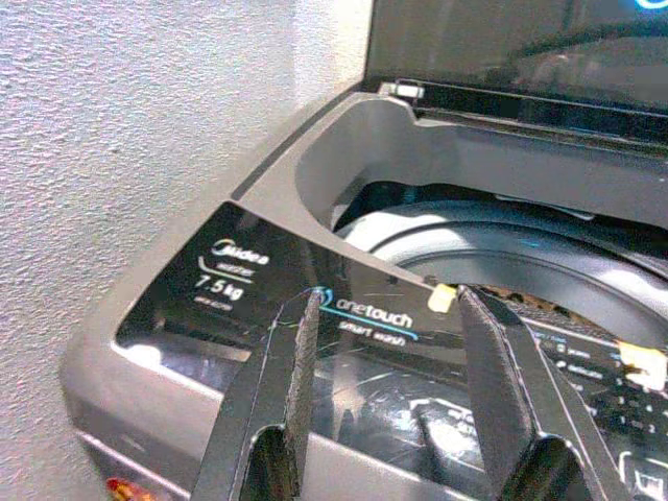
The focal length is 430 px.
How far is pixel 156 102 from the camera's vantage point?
1.315 feet

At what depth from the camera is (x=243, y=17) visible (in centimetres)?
49.6

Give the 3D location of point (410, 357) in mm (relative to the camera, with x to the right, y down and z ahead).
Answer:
(29, 44, 172)

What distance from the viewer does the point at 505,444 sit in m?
0.076

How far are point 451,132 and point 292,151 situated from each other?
184 mm

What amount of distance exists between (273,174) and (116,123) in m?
0.176

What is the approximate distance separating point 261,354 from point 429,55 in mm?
409

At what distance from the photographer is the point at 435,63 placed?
16.54 inches

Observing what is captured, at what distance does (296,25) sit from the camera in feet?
2.010

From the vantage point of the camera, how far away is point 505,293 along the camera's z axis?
534 mm

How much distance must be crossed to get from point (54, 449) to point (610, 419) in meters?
0.416

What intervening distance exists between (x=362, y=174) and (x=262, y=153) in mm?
150

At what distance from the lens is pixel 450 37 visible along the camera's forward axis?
40.4cm

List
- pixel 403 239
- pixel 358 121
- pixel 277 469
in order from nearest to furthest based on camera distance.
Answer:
pixel 277 469
pixel 358 121
pixel 403 239

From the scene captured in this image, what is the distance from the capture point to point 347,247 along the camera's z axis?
0.223 metres

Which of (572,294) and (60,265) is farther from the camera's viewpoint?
(572,294)

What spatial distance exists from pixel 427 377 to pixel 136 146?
34.7cm

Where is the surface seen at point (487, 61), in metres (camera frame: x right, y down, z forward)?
(0.143, -0.181, 0.406)

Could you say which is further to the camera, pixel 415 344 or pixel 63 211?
pixel 63 211

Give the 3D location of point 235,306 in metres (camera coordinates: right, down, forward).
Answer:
(-0.047, 0.026, 0.194)

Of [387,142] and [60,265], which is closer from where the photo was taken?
[60,265]

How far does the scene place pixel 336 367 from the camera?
17.0 cm

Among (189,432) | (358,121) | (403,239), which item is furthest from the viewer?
(403,239)
